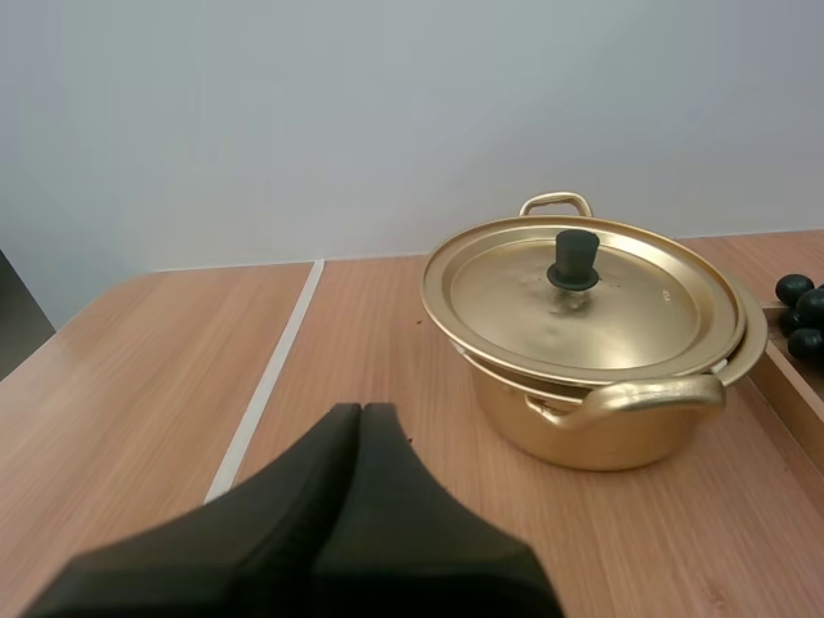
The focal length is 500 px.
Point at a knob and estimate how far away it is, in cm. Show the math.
Location: (573, 273)
Endpoints: (572, 290), (574, 229)
Apparent size = sqrt((574 - 572)^2 + (290 - 229)^2) = 61 px
True size: about 3.2 cm
Distance = focal length * true size / apparent size = 500 * 3.2 / 61 = 26.2 cm
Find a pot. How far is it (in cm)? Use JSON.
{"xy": [616, 404], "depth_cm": 19.4}
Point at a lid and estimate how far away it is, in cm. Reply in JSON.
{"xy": [576, 308], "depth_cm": 25.5}
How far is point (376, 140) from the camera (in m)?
0.429
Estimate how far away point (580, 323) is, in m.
0.246
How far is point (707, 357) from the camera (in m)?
0.218
